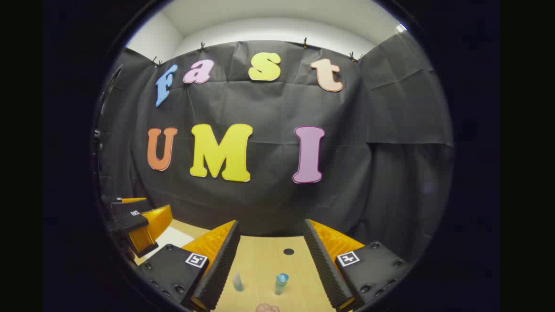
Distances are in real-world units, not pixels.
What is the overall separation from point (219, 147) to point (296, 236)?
71.1 centimetres

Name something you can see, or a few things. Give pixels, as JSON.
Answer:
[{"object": "small blue-capped bottle", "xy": [281, 283]}]

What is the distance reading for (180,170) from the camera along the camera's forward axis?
0.71m

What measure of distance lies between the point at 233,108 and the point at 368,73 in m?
1.01

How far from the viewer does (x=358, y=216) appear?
78.8 centimetres

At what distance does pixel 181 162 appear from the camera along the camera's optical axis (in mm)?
717

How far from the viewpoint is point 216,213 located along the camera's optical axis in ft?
2.33

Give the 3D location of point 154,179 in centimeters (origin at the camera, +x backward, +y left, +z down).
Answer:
(-72.4, 81.3, 17.9)

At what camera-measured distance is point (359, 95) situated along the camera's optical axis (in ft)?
2.76

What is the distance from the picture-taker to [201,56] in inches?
29.48

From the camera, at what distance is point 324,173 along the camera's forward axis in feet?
2.46

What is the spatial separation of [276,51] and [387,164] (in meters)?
1.10

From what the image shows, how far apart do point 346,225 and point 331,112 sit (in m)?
0.79

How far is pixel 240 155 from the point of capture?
27.68 inches

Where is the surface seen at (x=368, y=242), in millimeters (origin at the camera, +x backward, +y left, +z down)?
(-678, -604, 648)

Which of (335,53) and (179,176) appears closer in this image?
(179,176)
